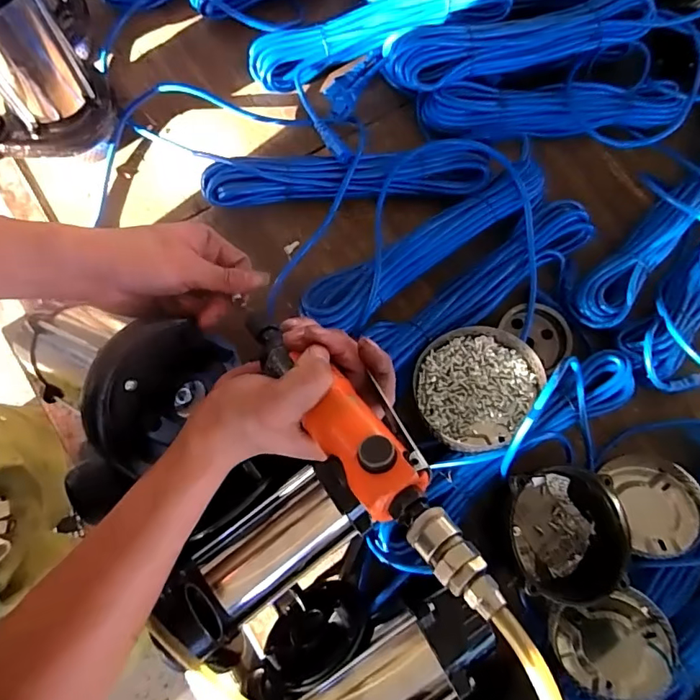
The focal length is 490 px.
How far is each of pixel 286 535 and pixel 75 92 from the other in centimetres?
52.8

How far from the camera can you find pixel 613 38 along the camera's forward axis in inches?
25.24

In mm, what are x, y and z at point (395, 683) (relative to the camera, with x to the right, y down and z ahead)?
(40, 298, 436)

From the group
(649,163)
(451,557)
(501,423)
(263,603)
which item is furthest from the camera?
(649,163)

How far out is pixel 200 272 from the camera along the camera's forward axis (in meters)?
0.369

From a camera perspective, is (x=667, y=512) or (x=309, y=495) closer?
(x=309, y=495)

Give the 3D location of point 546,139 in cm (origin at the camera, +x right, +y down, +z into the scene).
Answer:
(27.8, -29.8, 69.0)

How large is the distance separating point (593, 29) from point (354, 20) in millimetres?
312

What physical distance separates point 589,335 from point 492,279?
0.152 m

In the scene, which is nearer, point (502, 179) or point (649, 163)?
point (502, 179)

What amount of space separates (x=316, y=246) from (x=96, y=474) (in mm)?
365

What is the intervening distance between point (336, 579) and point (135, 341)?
1.099 ft

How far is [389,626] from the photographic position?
0.460 meters

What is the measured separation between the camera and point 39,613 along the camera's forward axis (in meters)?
0.295

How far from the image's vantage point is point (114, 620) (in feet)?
0.956

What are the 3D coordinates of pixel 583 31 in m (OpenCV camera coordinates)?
(0.306, -0.417, 0.638)

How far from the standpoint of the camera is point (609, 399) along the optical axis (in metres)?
0.550

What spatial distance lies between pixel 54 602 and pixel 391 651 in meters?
0.291

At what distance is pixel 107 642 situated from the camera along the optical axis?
0.290m

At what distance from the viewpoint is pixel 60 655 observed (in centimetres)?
27.8

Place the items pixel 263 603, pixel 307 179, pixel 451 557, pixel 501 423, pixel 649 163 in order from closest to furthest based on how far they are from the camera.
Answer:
pixel 451 557, pixel 263 603, pixel 501 423, pixel 307 179, pixel 649 163

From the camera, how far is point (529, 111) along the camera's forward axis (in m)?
0.660

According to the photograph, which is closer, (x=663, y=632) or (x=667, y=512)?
(x=663, y=632)
